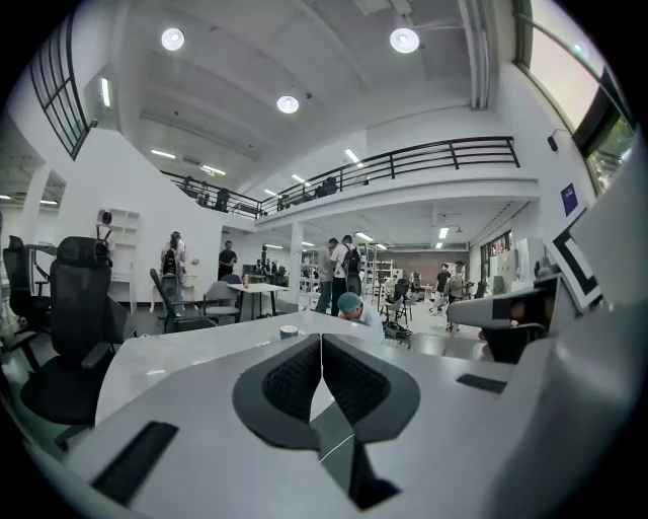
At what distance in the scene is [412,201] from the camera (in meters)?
2.304

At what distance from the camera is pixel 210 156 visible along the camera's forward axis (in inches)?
195.64

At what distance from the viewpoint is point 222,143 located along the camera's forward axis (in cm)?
444.8

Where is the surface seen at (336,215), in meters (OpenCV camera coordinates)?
(0.381, -1.045, 3.425)

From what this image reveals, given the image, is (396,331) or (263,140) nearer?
(396,331)

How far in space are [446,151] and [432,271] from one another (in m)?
4.687

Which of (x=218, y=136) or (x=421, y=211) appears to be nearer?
(x=421, y=211)

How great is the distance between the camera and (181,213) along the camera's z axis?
2496 mm

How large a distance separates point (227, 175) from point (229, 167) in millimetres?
663

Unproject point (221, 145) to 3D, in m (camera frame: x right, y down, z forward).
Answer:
(-3.903, -4.558, 4.550)

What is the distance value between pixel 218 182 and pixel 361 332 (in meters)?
8.949

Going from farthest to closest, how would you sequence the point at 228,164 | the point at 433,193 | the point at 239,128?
the point at 228,164 → the point at 239,128 → the point at 433,193

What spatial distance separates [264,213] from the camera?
5.712 m

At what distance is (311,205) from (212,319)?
10.616 ft

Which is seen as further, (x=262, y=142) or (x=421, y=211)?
(x=262, y=142)

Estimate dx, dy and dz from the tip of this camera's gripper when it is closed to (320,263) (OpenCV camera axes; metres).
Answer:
(-0.002, -0.006, 2.884)

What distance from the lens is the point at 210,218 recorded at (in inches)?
120.09

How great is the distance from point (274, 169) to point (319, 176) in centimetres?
253.5

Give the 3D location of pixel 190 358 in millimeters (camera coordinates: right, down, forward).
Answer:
(-460, 348, 389)

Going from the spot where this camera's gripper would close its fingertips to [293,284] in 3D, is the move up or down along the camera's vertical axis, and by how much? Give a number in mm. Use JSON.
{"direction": "down", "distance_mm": 581}

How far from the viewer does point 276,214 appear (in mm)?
4448

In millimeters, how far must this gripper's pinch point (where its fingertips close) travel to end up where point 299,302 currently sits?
4458

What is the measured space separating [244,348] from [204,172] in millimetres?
8562

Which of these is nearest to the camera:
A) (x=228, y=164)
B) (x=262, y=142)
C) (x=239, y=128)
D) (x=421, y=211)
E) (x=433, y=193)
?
(x=433, y=193)

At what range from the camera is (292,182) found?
6.844 meters

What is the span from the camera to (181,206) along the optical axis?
247.9cm

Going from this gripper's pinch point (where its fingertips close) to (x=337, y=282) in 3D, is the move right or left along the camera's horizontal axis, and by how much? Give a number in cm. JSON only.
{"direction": "right", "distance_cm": 30.6}
